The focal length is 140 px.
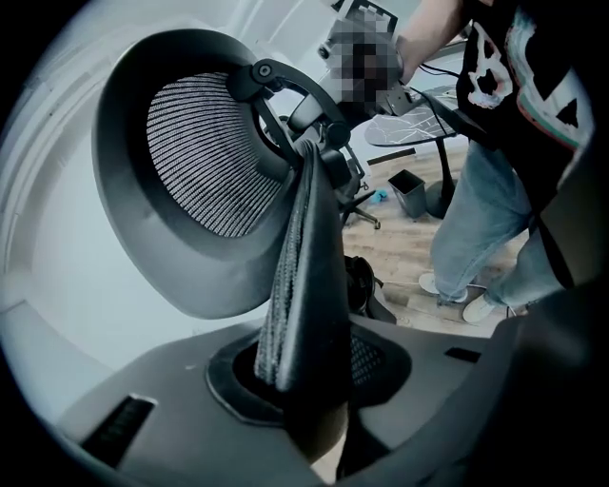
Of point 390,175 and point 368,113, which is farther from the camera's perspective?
point 390,175

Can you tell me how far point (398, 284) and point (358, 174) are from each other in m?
0.815

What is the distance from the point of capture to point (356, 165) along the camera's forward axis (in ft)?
3.494

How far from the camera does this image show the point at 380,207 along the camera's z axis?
125.0 cm

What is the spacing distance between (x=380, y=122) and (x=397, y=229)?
780 mm

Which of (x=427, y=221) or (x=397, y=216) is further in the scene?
(x=397, y=216)

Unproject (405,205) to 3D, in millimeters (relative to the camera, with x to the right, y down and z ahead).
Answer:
(756, -268, 929)

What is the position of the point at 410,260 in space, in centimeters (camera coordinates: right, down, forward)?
(70.9, 12.4, 83.2)

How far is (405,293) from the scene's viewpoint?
0.748 metres

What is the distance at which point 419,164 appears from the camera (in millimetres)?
1156

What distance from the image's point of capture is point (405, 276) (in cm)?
80.4

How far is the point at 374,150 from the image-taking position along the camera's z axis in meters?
1.554

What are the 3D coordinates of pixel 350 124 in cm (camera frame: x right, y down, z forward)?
(6.7, -17.3, 17.1)

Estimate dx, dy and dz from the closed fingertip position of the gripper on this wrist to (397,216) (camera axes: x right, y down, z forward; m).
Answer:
(0.769, -0.266, 0.966)

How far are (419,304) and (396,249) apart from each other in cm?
41.7

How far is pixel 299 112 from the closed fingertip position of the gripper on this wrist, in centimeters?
22.3

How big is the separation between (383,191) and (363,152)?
30.84 inches

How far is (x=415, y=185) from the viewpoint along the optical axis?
0.871 m

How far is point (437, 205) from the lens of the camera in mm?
832

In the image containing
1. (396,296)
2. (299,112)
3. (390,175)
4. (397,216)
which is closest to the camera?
(299,112)

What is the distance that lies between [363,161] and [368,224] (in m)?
0.907

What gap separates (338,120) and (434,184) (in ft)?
4.418

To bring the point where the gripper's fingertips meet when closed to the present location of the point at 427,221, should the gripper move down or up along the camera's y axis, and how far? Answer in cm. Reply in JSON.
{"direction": "up", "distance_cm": 20.5}

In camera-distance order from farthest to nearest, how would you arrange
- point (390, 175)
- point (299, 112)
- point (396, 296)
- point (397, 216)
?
point (390, 175)
point (397, 216)
point (396, 296)
point (299, 112)

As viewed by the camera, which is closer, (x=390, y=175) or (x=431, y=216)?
(x=431, y=216)

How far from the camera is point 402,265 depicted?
85.1 centimetres
